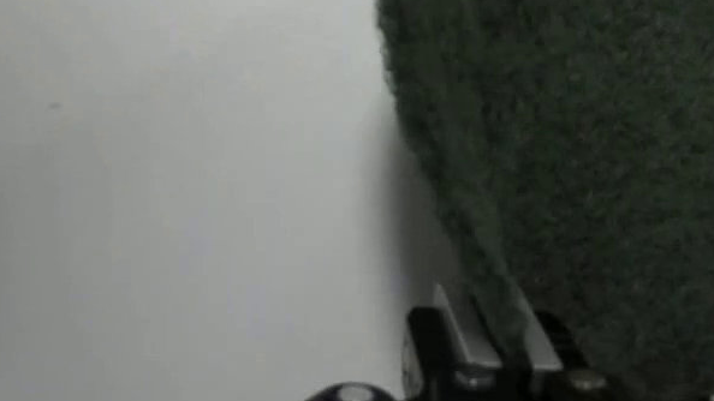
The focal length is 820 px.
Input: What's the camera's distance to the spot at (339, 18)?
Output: 175 millimetres
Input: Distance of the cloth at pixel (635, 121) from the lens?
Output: 172 millimetres
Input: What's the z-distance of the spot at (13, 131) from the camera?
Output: 158 millimetres
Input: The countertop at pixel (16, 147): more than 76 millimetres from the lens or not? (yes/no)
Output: Yes
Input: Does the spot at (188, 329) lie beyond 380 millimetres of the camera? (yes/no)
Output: No
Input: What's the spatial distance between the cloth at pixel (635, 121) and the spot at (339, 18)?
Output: 63 millimetres
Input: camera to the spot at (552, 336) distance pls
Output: 150 millimetres
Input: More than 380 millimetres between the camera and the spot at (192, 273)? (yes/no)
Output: No
